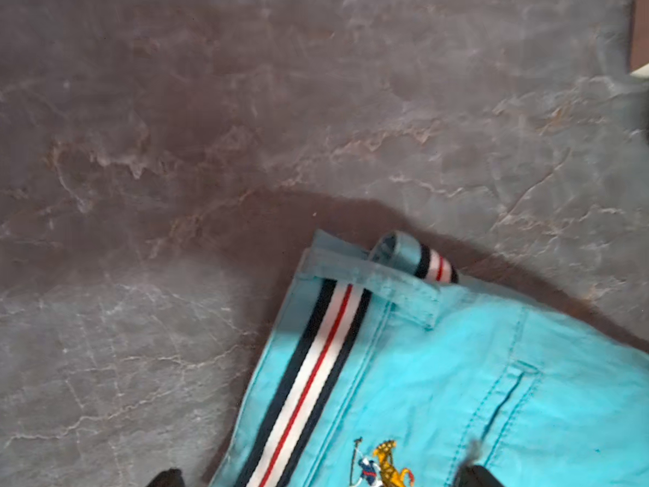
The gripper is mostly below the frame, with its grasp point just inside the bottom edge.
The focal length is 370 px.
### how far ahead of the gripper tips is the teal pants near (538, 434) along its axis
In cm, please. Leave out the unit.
4.9

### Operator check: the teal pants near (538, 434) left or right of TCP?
right

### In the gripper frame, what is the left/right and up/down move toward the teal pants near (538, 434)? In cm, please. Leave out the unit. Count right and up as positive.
9.3, -3.9

